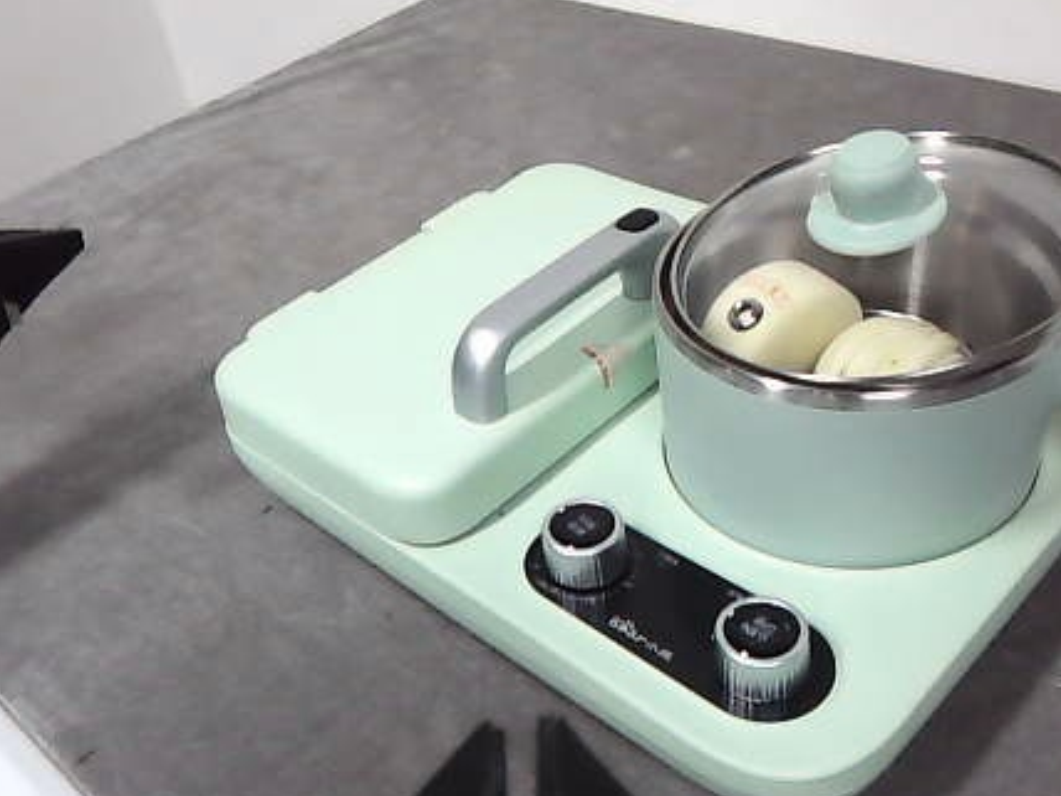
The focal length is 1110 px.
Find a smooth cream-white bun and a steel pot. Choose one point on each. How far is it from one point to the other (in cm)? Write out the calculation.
Smooth cream-white bun: pixel (774, 318), depth ≈ 44.4 cm
Steel pot: pixel (824, 469), depth ≈ 40.2 cm
Difference in the image plane ≈ 6.1 cm
Depth difference = 44.4 - 40.2 = 4.2 cm
Distance = √(difference in the image plane² + depth difference²) = √(6.1² + 4.2²) = 7.4 cm
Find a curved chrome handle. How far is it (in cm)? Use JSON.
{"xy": [625, 246], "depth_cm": 49.4}
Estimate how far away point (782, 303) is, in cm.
44.6
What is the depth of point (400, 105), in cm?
94.2
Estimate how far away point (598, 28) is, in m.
1.01
